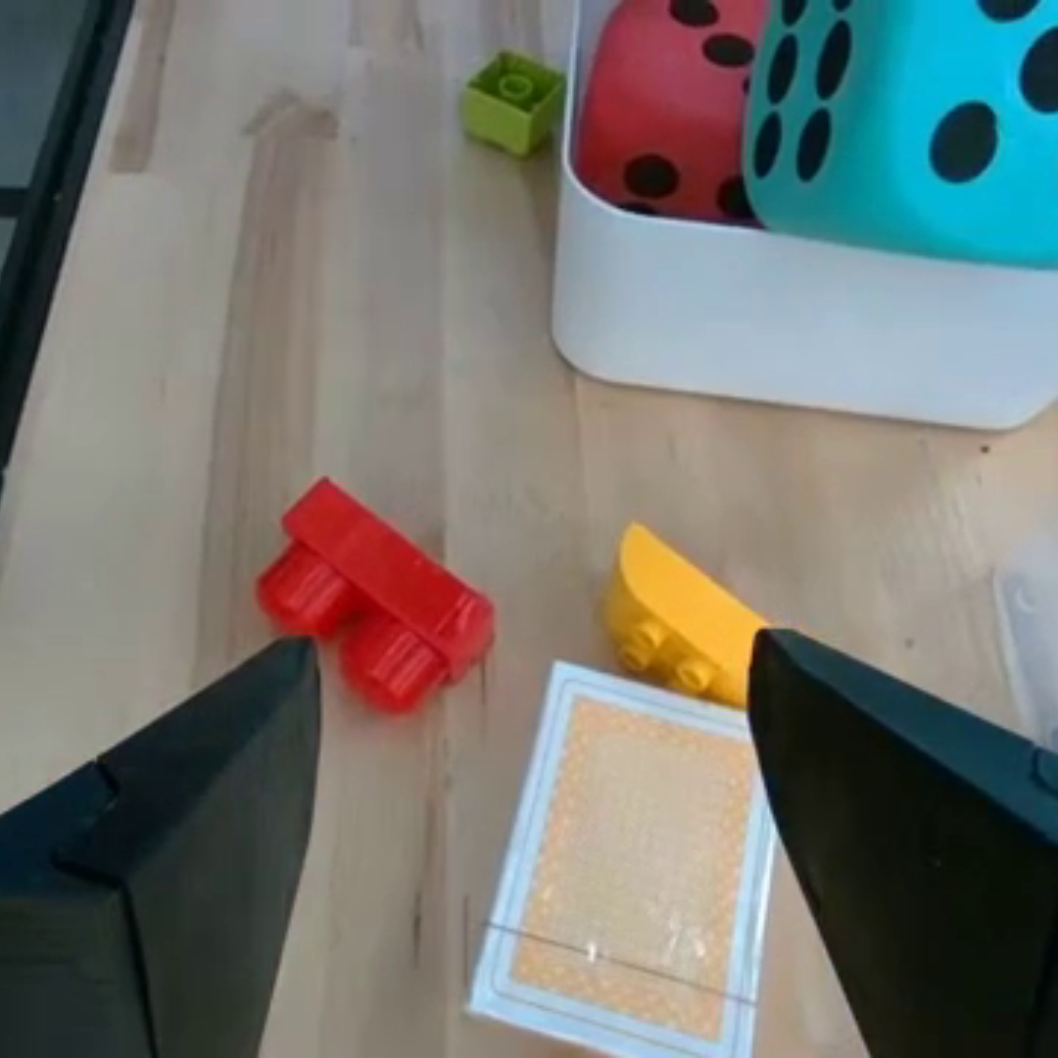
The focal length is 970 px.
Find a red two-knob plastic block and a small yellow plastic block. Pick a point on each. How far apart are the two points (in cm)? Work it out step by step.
Red two-knob plastic block: pixel (380, 598), depth ≈ 25.6 cm
Small yellow plastic block: pixel (680, 615), depth ≈ 26.0 cm
Gap in the image plane ≈ 8.1 cm
Depth gap = 26.0 − 25.6 = 0.4 cm
Straight-line distance = √(gap in the image plane² + depth gap²) = √(8.1² + 0.4²) = 8.1 cm
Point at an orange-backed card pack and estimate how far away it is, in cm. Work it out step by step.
Position in the image: (615, 833)
Edges: (509, 839), (768, 905)
Size in the image = √((768 − 509)² + (905 − 839)²) = 267 px
Real size ≈ 6.6 cm
Distance from the camera = focal length × real size ÷ size in the image = 970 × 6.6 ÷ 267 = 24.0 cm
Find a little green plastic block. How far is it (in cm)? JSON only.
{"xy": [515, 101], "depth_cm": 38.0}
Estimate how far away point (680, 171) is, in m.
0.293
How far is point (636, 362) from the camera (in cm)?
32.3
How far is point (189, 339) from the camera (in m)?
0.334
